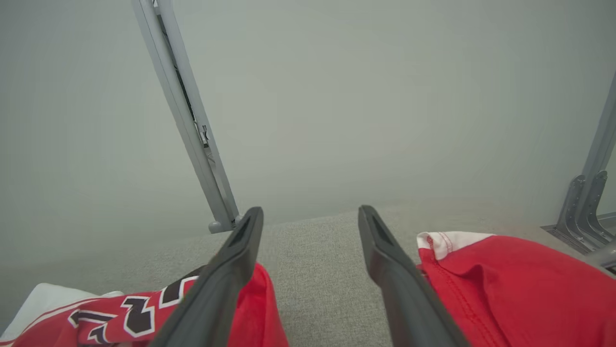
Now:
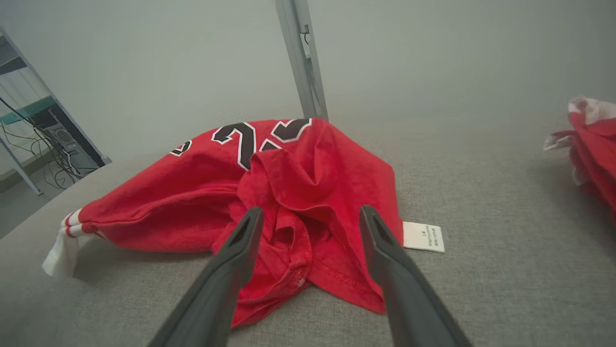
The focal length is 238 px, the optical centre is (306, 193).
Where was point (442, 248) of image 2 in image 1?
out of view
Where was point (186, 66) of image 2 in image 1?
[68, 160]
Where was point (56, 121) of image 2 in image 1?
out of view
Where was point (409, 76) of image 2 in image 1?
[310, 169]
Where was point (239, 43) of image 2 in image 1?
[132, 138]
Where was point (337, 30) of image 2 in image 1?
[235, 129]
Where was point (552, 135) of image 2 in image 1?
hidden
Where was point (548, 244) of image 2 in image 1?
out of view
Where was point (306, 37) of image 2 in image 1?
[205, 134]
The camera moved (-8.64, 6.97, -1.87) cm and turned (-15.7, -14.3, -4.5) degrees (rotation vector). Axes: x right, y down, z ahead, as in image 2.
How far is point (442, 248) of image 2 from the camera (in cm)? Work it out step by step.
Match in image 1: out of view, so can't triangulate
Depth by eye ≈ 18.0 cm
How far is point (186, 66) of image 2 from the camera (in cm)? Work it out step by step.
Match in image 1: (68, 160)
Lens distortion: too large to triangulate
Depth by eye ≈ 69.6 cm
